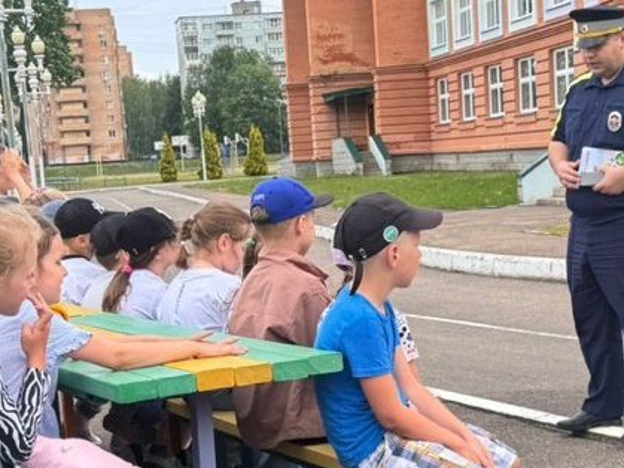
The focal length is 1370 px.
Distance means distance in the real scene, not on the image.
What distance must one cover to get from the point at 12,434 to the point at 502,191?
96.9 feet

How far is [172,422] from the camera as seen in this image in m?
5.92

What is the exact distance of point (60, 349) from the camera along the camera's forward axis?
4095 mm

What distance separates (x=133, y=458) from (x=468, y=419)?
228 centimetres

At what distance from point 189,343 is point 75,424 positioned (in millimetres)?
2016

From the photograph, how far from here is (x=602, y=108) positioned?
269 inches

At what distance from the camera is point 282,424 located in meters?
4.78

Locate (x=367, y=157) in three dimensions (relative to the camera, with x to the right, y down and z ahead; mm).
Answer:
(2300, -3171, 57641)

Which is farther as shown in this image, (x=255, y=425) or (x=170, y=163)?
(x=170, y=163)

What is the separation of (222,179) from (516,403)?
204ft

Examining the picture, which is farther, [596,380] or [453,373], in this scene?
[453,373]

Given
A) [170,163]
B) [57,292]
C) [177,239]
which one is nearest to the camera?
[57,292]

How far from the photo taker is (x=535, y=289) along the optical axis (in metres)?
14.6

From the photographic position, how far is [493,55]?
45.9 metres

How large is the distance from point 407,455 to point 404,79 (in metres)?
50.6

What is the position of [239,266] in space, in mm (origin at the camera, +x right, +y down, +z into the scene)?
(-310, 138, 5832)

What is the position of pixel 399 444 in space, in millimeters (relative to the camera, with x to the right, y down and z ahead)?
(271, 650, 4200)

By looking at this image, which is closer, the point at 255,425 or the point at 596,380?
the point at 255,425

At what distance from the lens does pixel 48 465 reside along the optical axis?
3649 mm

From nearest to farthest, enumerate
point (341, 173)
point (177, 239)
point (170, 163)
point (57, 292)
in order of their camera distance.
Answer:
point (57, 292)
point (177, 239)
point (341, 173)
point (170, 163)

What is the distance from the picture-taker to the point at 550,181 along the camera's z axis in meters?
29.0

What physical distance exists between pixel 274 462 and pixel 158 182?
237 feet

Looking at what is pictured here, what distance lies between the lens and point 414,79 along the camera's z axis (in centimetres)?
5421
